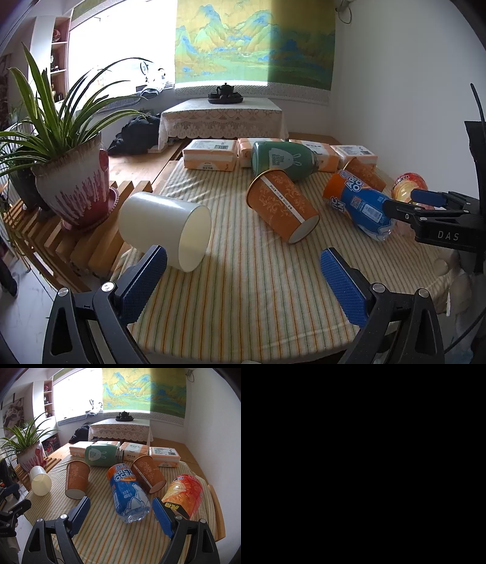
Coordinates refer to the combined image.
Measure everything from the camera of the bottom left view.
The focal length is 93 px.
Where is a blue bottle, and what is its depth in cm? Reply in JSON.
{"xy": [128, 494], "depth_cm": 15.3}
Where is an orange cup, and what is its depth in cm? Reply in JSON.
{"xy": [76, 479], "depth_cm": 19.8}
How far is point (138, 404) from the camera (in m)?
1.223
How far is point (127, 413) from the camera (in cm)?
106.7
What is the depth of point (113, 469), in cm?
21.5
